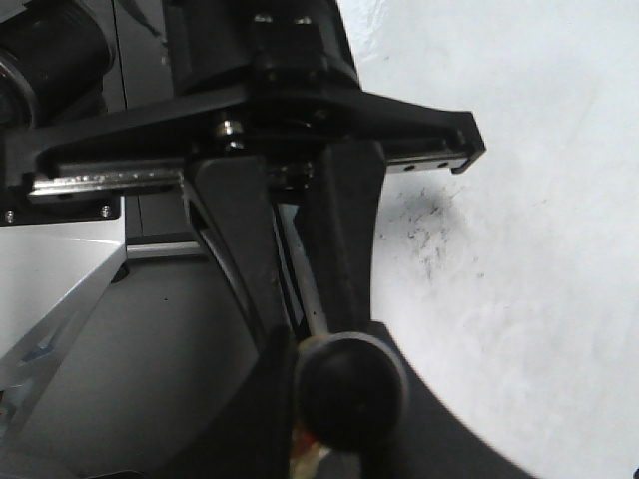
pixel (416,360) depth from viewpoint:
24 cm.
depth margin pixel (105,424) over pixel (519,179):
87 cm.
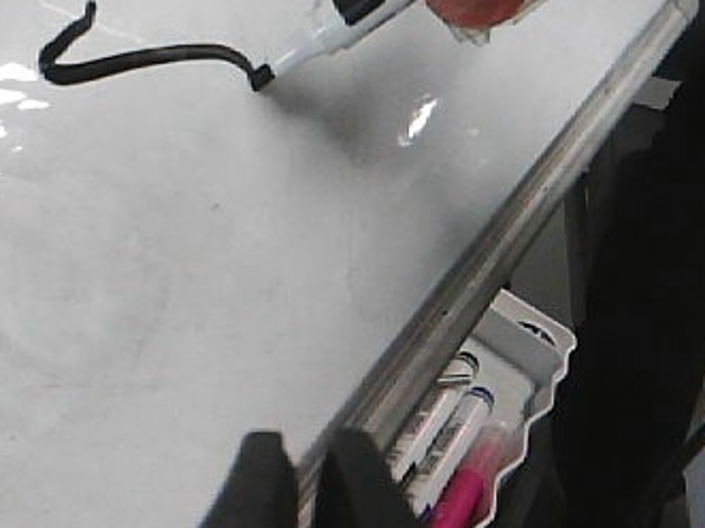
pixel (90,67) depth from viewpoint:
23 cm.
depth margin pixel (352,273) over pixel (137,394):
7 cm.
